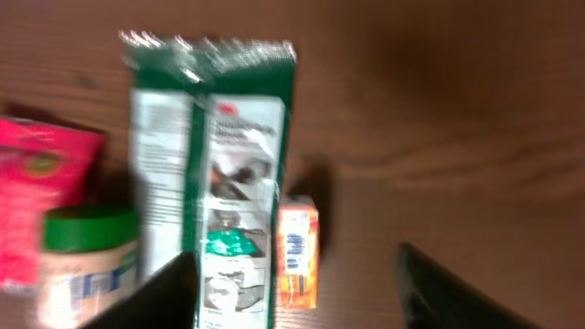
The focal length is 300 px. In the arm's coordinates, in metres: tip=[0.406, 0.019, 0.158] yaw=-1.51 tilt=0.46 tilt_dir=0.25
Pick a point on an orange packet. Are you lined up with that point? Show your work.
Orange packet: pixel (297, 237)
Going straight down, the gripper lands at: (305, 216)
Offset right in the image ≈ -0.005 m
Offset up in the image ≈ -0.015 m
Image right, in the arm's axes = (cos(yaw), sin(yaw)) = (cos(-1.51), sin(-1.51)) = (0.061, -0.998)
Image up, in the arm's axes = (-sin(yaw), cos(yaw)) = (0.998, 0.061)
Move = offset right * image right + offset up * image up = -0.005 * (0.061, -0.998) + (-0.015) * (0.998, 0.061) = (-0.015, 0.004) m
New position = tip + move = (0.406, 0.019) + (-0.015, 0.004) = (0.391, 0.023) m
Length of the move = sqrt((-0.015)^2 + 0.004^2) = 0.016 m
Lined up (within 0.02 m)? 0.016 < 0.02, so yes
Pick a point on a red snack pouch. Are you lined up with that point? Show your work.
Red snack pouch: pixel (47, 152)
Going straight down, the gripper lands at: (305, 216)
Offset right in the image ≈ -0.228 m
Offset up in the image ≈ 0.046 m
Image right, in the arm's axes = (cos(yaw), sin(yaw)) = (cos(-1.51), sin(-1.51)) = (0.061, -0.998)
Image up, in the arm's axes = (-sin(yaw), cos(yaw)) = (0.998, 0.061)
Move = offset right * image right + offset up * image up = -0.228 * (0.061, -0.998) + 0.046 * (0.998, 0.061) = (0.032, 0.230) m
New position = tip + move = (0.406, 0.019) + (0.032, 0.230) = (0.438, 0.249) m
Length of the move = sqrt(0.032^2 + 0.230^2) = 0.232 m
Lined up (within 0.02 m)? 0.232 >= 0.02, so no
